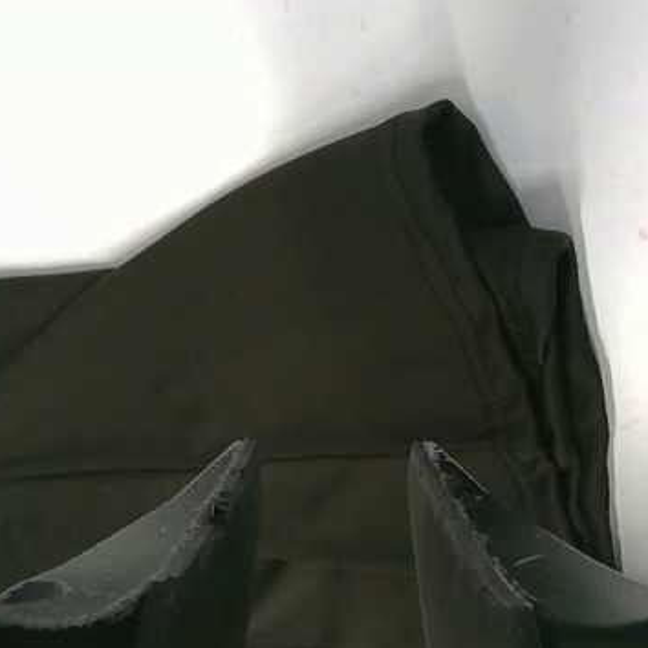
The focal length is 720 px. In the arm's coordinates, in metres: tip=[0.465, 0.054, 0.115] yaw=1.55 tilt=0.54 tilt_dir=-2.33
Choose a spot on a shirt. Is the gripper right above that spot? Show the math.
Shirt: pixel (293, 365)
Going straight down, the gripper lands at: (451, 294)
Offset right in the picture ≈ -0.058 m
Offset up in the picture ≈ -0.039 m
Picture right, in the arm's axes = (cos(yaw), sin(yaw)) = (cos(1.55), sin(1.55)) = (0.021, 1.000)
Picture up, in the arm's axes = (-sin(yaw), cos(yaw)) = (-1.000, 0.021)
Move = offset right * picture right + offset up * picture up = -0.058 * (0.021, 1.000) + (-0.039) * (-1.000, 0.021) = (0.038, -0.059) m
Target = tip + move = (0.465, 0.054) + (0.038, -0.059) = (0.503, -0.005) m
Length of the move = sqrt(0.038^2 + (-0.059)^2) = 0.070 m
Lined up (within 0.02 m)? 0.070 >= 0.02, so no
